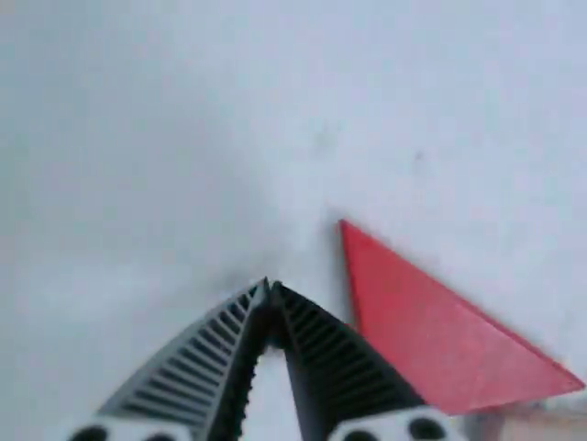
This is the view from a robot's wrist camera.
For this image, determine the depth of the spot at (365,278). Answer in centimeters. 11.9 cm or so.
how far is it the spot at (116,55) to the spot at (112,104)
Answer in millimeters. They're about 13 mm apart.
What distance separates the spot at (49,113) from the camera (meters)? Roughly 0.112 m.
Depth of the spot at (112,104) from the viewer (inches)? The depth is 4.4 in.
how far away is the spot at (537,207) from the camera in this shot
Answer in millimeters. Close to 124 mm.
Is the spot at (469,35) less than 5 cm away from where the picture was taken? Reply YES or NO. NO.
